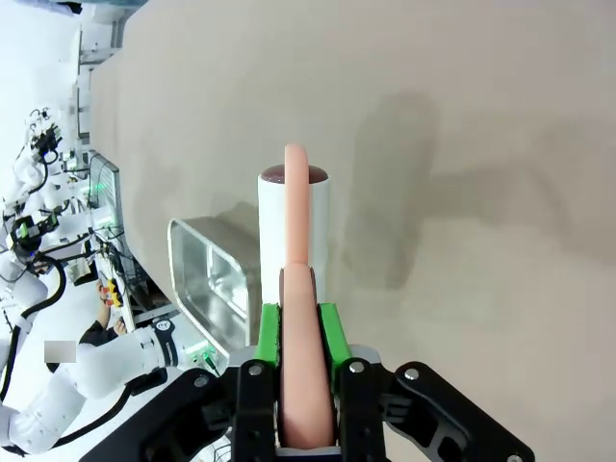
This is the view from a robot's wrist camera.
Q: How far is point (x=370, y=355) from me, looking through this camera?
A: About 116 millimeters.
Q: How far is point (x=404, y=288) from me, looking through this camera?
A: About 249 millimeters.
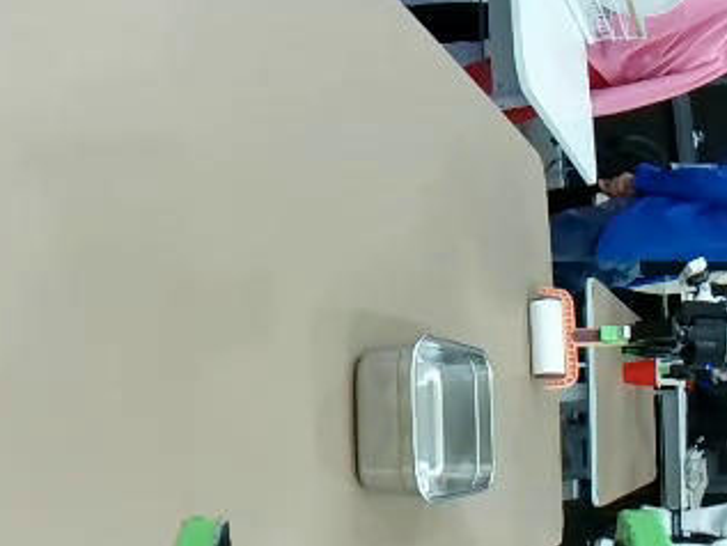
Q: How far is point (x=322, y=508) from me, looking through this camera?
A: About 570 millimeters.
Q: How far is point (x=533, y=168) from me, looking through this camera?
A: About 1210 millimeters.
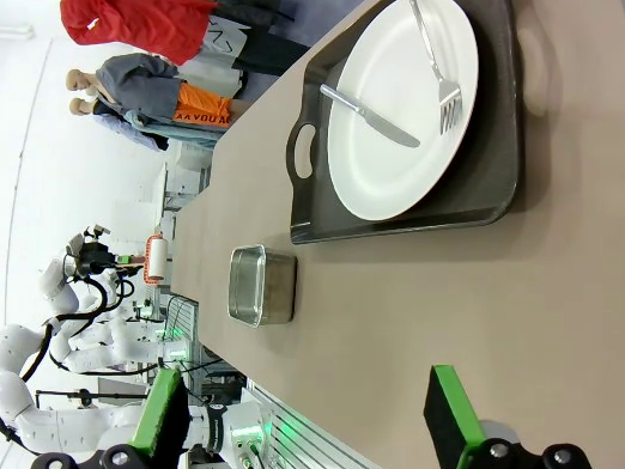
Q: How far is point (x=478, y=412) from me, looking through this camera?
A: About 315 millimeters.
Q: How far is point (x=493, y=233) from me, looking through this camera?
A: About 335 millimeters.
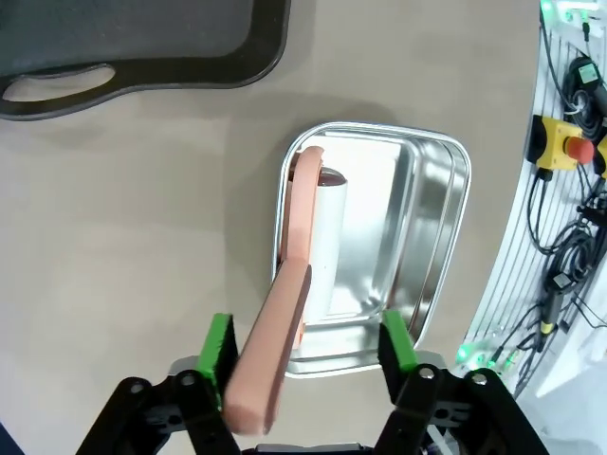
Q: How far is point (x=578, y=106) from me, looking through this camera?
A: About 425 millimeters.
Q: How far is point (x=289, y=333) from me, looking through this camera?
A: About 144 millimeters.
